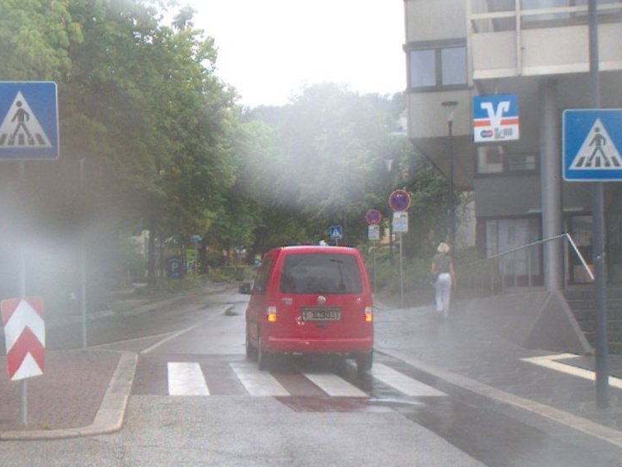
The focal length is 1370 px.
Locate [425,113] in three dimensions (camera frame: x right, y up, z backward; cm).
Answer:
(444, 445, -5458)

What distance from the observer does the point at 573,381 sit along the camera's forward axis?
17.6 metres

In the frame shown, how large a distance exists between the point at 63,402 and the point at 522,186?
131 ft

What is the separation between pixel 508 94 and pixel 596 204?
17.8 metres

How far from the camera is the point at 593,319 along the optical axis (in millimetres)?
22802

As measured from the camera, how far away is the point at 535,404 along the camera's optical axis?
1558 cm

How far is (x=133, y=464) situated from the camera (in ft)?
36.6

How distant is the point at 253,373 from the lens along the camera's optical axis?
65.8 ft

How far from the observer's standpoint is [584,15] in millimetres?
33778

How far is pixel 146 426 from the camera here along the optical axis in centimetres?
1342

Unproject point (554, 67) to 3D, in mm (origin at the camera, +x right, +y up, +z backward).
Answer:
(5660, 3684, -32804)

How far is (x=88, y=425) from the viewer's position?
43.6 feet

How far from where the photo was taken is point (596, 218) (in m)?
53.2

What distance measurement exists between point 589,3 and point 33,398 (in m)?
26.0

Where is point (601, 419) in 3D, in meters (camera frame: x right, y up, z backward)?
(2.92, -1.79, -14.08)
